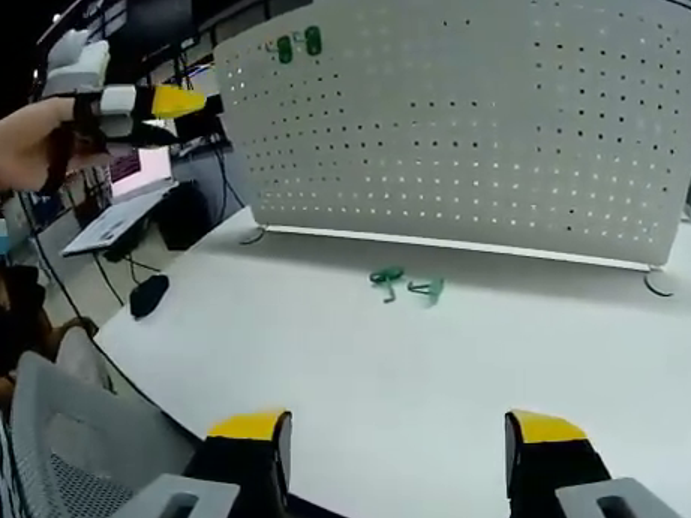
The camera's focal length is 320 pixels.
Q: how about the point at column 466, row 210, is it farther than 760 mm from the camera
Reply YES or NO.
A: NO
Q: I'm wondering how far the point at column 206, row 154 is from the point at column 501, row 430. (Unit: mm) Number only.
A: 2679
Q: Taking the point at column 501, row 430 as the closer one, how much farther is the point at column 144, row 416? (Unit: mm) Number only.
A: 85
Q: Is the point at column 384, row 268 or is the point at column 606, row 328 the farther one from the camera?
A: point at column 384, row 268
